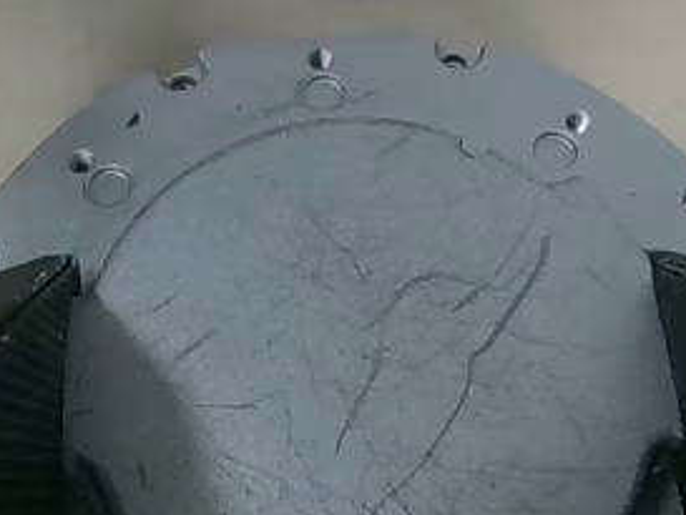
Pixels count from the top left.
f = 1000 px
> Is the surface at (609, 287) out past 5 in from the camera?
no
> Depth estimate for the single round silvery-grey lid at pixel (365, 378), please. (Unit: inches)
roughly 3.7 in
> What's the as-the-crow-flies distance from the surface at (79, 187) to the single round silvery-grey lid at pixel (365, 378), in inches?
roughly 1.4 in
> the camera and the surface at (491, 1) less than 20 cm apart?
yes
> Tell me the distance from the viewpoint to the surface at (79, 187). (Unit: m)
roughly 0.102 m
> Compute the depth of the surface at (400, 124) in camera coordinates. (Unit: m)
roughly 0.105 m
